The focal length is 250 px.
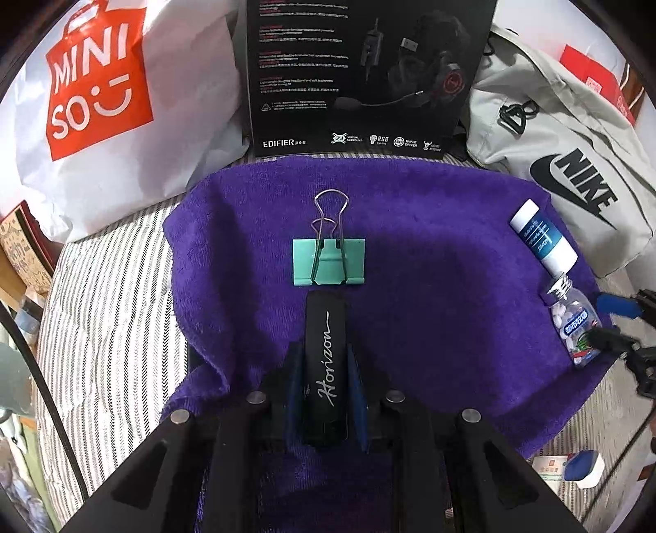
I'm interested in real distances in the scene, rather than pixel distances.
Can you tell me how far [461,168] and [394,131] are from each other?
77mm

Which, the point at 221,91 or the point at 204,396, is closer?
the point at 204,396

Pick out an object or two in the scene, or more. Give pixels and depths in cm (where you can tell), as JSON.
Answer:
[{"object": "mint-green metal binder clip", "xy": [328, 263], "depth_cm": 14.1}, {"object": "striped bedding", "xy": [107, 328]}]

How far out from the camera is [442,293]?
0.497ft

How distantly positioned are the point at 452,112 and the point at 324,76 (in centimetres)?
13.6

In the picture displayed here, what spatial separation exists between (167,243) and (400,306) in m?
0.171

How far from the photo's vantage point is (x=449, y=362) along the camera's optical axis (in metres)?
0.129

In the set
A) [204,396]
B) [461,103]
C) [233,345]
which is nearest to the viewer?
[204,396]

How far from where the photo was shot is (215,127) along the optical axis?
0.158m

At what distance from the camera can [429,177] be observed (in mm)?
176

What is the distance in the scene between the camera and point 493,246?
178 millimetres

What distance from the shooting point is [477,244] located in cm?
17.6

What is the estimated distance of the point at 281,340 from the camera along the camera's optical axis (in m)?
0.130

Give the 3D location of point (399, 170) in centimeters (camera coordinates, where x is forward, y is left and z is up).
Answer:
(16.9, -5.7, 8.6)

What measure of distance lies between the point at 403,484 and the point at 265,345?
0.099 metres

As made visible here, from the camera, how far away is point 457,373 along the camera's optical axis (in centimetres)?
12.6

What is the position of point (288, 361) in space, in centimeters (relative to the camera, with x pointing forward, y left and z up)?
(10.2, 1.5, -3.2)

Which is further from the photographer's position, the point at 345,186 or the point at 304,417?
the point at 345,186
